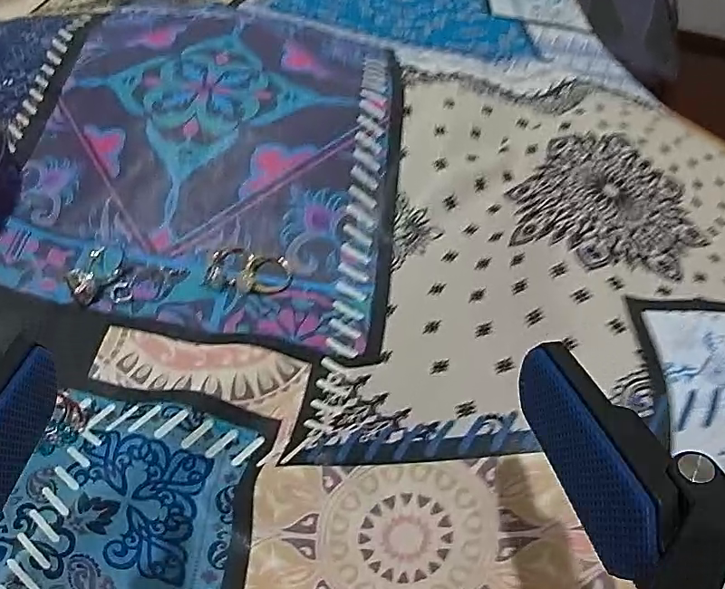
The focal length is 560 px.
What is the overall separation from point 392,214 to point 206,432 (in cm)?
13.4

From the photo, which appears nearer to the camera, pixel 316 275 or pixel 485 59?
pixel 316 275

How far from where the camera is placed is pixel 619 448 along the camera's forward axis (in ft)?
0.272

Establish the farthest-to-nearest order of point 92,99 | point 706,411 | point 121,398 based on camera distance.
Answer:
point 92,99 > point 121,398 > point 706,411

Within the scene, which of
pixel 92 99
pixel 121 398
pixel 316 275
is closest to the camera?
pixel 121 398

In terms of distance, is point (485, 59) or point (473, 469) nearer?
point (473, 469)

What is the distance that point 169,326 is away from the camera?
221mm

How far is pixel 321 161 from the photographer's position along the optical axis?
0.268 meters

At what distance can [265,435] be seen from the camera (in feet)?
0.660

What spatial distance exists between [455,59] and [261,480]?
0.341 metres

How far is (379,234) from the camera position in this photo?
0.858 feet

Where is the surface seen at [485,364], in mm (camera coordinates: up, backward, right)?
(-25, -193, 43)

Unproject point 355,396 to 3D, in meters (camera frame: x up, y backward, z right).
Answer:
(-0.038, -0.206, -0.002)

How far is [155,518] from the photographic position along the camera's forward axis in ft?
0.561

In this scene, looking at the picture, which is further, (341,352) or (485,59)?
(485,59)

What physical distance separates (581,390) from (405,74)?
0.875ft

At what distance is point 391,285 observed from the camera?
0.808 ft

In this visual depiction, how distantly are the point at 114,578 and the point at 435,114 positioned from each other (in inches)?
10.15

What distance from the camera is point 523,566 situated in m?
0.145

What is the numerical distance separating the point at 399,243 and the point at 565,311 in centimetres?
9.3

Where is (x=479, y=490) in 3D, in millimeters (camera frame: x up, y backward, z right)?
(-60, -161, 36)

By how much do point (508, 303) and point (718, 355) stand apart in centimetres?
8.4

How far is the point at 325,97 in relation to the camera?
0.926 feet
